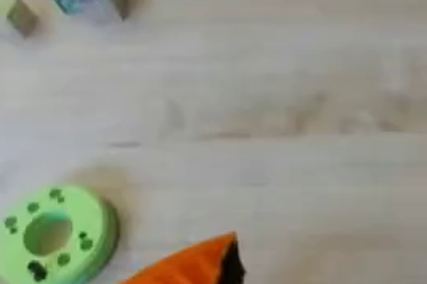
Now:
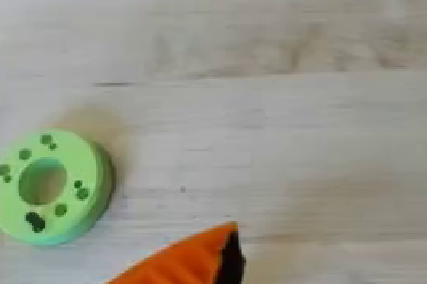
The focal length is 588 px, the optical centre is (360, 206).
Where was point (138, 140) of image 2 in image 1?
[146, 196]
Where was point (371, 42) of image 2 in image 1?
[374, 108]
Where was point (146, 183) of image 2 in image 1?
[150, 236]
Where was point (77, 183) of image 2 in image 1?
[82, 234]
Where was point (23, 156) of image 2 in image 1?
[31, 209]
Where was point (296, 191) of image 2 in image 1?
[298, 245]
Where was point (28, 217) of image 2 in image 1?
[30, 266]
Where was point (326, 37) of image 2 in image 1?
[331, 103]
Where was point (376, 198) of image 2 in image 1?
[377, 252]
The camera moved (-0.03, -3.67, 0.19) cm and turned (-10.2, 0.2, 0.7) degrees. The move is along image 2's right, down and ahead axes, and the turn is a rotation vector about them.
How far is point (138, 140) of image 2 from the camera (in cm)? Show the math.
Match in image 1: (146, 196)
Lens distortion: small
Without the rotation = (146, 196) rotated by (10.2, -0.2, -0.7) degrees = (139, 92)
Shift in y = 92 - 140 = -48 px
Pixels from centre = 92 - 206 = -114 px
Depth = (focal length * move down - pixels from centre * move ahead) / shift = (588 * (-3.67) - (-114) * 0.19) / (-48) = (-2157.96 - (-21.66)) / (-48) = -2136.3 / (-48) = 44.5 cm
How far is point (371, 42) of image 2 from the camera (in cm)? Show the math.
Match in image 1: (374, 108)
Lens distortion: small
Without the rotation = (374, 108) rotated by (10.2, -0.2, -0.7) degrees = (371, -4)
Shift in y = -4 - 42 = -46 px
Pixels from centre = -4 - 206 = -210 px
Depth = (focal length * move down - pixels from centre * move ahead) / shift = (588 * (-3.67) - (-210) * 0.19) / (-46) = (-2157.96 - (-39.9)) / (-46) = -2118.06 / (-46) = 46.0 cm
